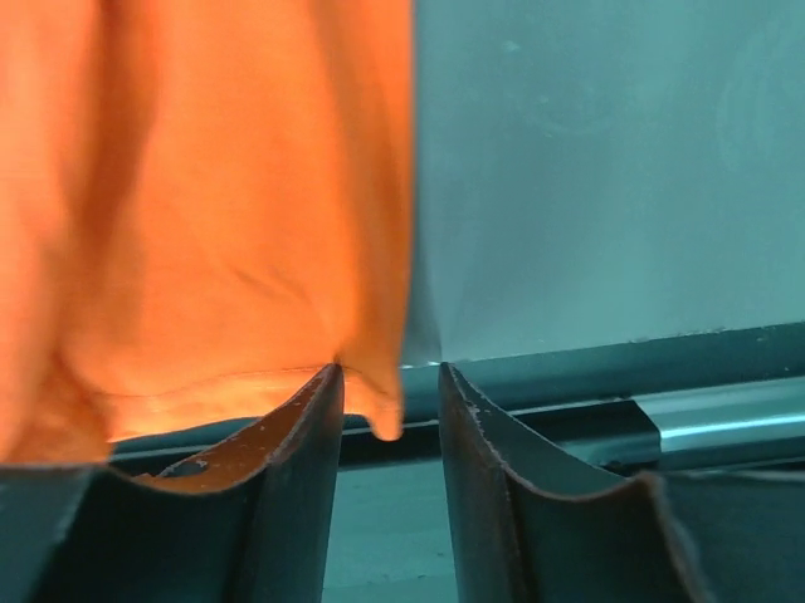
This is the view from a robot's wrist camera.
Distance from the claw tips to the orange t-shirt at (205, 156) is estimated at 8 cm.
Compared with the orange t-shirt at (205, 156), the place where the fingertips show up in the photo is lower.
